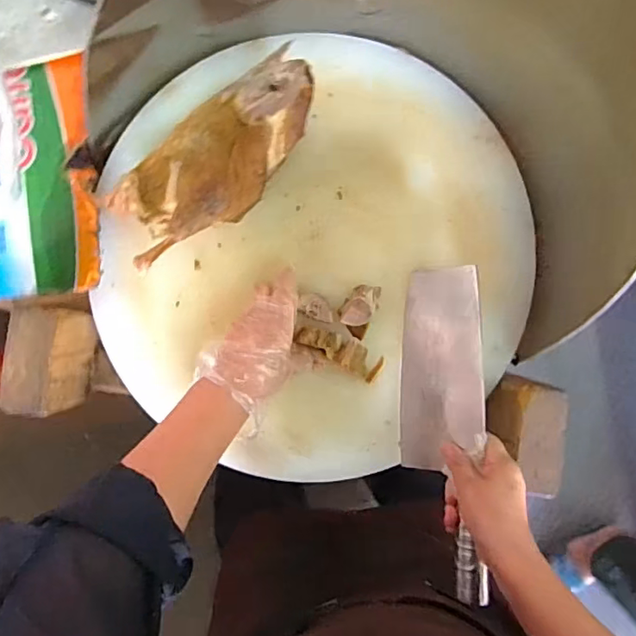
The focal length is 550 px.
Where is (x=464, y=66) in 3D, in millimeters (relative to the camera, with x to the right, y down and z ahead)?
(152, -262, 571)

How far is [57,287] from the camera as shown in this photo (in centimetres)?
56.7

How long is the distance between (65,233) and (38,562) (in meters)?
0.347

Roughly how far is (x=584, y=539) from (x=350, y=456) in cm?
100.5

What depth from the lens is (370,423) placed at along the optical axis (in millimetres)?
591

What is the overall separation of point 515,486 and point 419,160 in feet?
1.118

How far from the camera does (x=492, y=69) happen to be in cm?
55.7

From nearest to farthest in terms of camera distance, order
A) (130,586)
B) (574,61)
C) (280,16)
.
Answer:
(130,586)
(574,61)
(280,16)

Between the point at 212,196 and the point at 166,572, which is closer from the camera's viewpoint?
the point at 166,572

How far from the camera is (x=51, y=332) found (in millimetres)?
526

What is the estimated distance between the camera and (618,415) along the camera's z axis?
4.546 ft

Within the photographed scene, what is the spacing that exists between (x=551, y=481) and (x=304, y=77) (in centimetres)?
45.4

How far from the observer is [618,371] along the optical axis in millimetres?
1360

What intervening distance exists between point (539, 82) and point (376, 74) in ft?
0.540

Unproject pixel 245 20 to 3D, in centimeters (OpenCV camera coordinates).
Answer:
(-7.4, -30.4, 55.9)

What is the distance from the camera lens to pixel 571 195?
56.7 centimetres

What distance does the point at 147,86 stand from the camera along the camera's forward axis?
57.5 cm

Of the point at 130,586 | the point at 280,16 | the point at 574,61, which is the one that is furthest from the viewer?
the point at 280,16

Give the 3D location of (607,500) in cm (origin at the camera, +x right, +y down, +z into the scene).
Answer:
(75.8, 47.6, 143.1)

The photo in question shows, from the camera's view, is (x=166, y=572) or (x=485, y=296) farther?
(x=485, y=296)

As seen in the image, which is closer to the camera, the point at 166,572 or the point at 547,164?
the point at 166,572

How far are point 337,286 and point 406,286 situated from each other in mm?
75

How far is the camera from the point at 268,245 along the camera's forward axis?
1.980 feet
